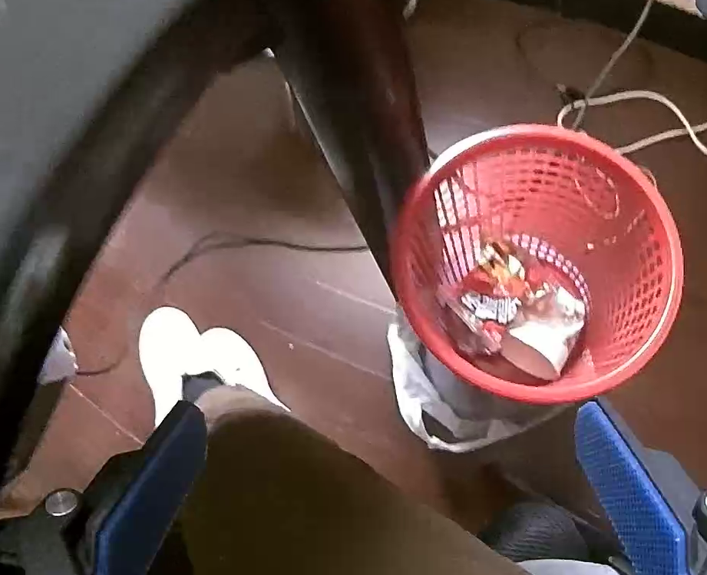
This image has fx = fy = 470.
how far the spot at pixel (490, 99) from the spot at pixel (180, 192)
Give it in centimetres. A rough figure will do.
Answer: 68cm
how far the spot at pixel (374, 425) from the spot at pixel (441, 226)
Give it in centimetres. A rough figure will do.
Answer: 43cm
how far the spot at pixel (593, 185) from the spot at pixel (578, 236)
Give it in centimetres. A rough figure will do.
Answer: 6cm
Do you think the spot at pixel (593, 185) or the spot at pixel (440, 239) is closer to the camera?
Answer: the spot at pixel (593, 185)
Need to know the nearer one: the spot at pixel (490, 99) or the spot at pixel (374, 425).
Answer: the spot at pixel (374, 425)
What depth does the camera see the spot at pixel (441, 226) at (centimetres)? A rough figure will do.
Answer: 40cm
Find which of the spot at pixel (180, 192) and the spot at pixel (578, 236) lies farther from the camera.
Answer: the spot at pixel (180, 192)
